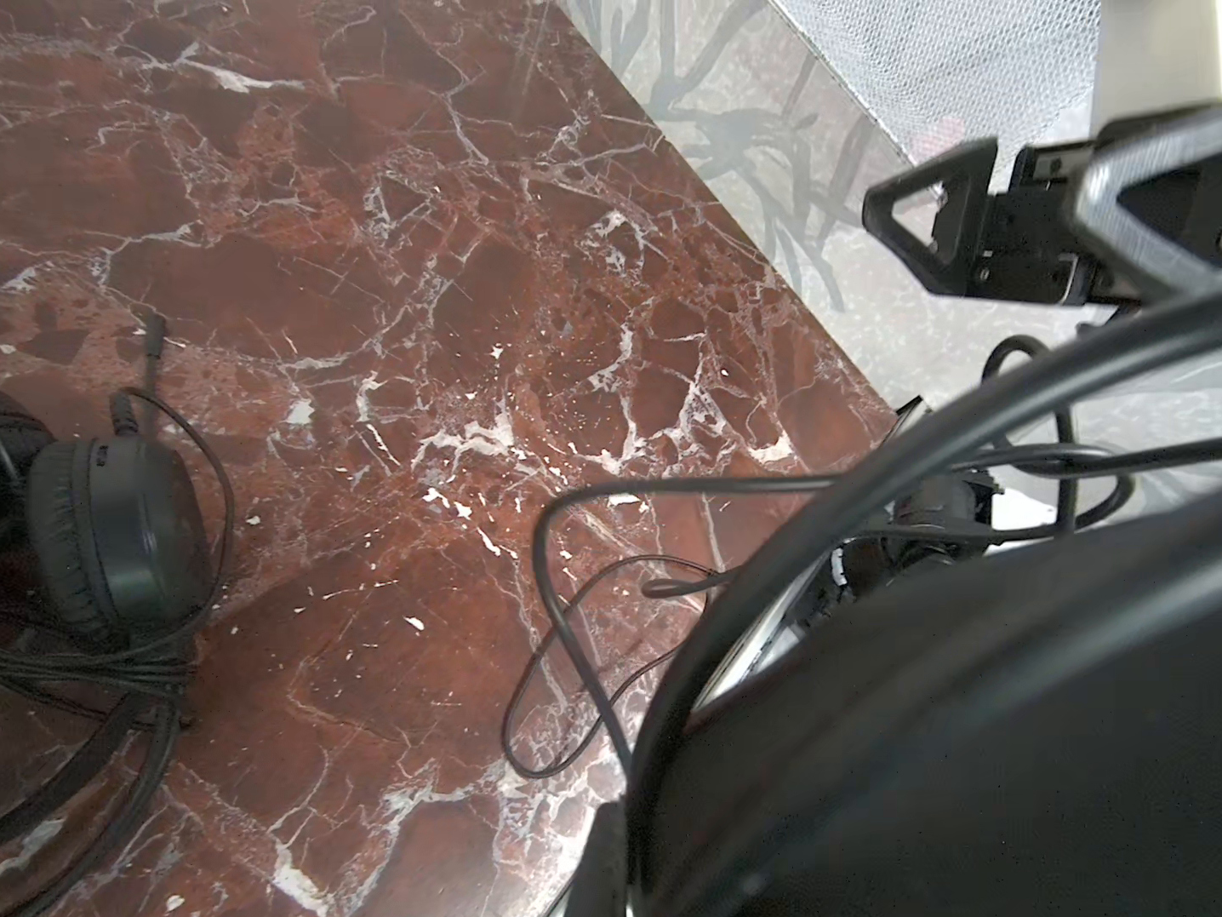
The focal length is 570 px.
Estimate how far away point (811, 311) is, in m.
0.80
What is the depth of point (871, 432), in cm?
69.5
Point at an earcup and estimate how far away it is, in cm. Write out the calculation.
Pixel: (59, 498)
Opposite edges: (51, 444), (81, 640)
Size in the image = sqrt((81 - 51)**2 + (640 - 444)**2) = 198 px
Real size ~ 8.1 cm
Distance = focal length * real size / size in the image = 570 * 8.1 / 198 = 23.3 cm
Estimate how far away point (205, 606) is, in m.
0.28
